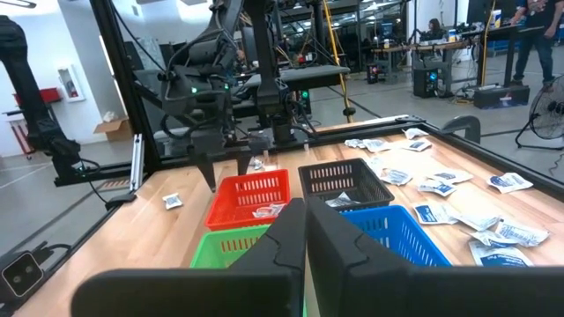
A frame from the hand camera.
What is the two-direction offset between the gripper axis and the small white packet at (490, 256)?
=> About 8.6in right and 6.1in down.
distance from camera to the small white packet at (490, 256)?
=> Around 12.3in.
